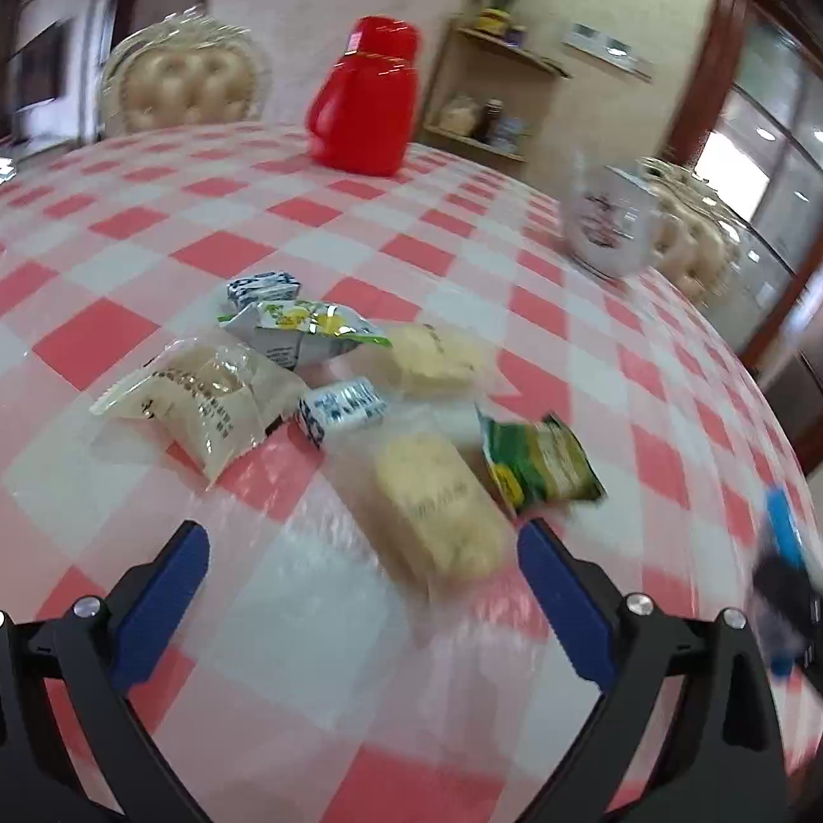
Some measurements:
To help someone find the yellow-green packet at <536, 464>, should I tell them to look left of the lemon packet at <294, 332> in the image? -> no
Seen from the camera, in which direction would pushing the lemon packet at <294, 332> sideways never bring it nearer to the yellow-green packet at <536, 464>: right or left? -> left
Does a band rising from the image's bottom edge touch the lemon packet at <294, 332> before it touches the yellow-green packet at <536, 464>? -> no
